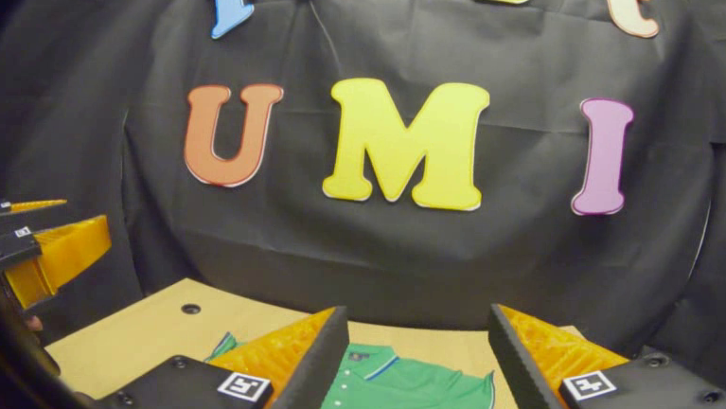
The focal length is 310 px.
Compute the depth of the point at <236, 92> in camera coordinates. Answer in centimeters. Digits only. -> 68.8
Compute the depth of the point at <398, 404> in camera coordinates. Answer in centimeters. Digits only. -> 41.1
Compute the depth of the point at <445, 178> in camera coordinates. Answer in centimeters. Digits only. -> 62.0
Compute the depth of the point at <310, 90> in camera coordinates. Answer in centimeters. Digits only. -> 65.9
